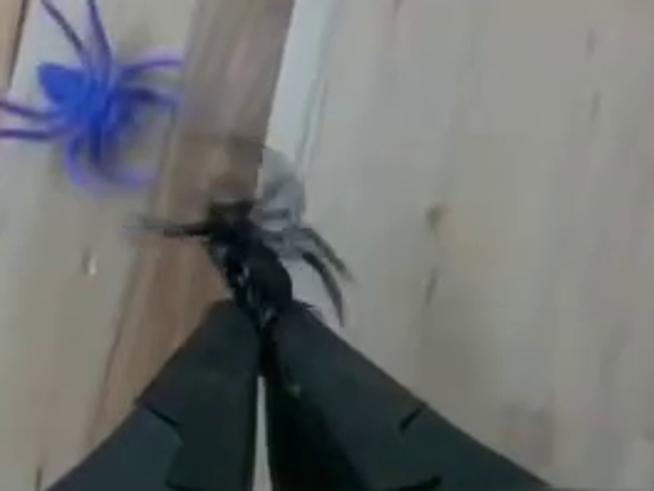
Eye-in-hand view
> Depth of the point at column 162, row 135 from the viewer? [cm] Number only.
13.3
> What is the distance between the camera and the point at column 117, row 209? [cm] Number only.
13.0
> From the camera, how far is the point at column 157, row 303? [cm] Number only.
13.1
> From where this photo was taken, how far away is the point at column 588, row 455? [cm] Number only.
14.4
